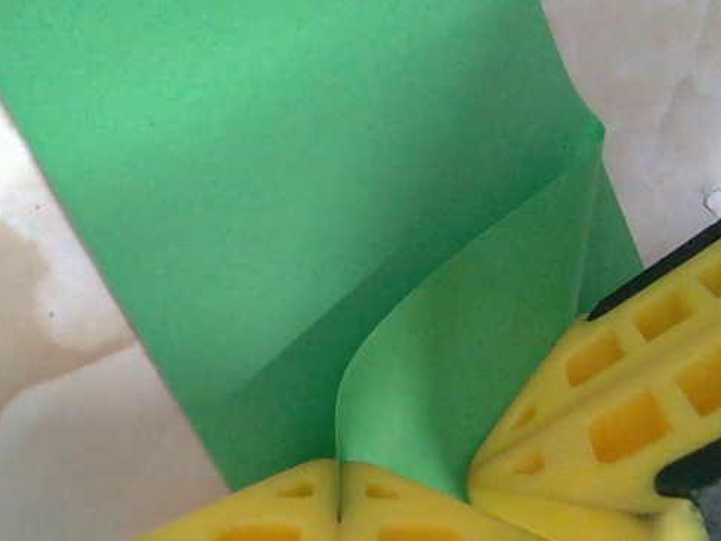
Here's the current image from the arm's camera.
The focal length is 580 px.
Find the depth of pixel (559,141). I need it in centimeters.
It's about 12.0 centimeters away.
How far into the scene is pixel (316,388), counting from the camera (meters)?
Looks like 0.095 meters.
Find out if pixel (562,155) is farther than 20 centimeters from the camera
Nope
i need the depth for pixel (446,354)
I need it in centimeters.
9.9 centimeters, roughly.
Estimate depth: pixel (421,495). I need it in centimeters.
Close to 7.8 centimeters.
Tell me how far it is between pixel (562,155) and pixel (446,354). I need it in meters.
The distance is about 0.050 meters.
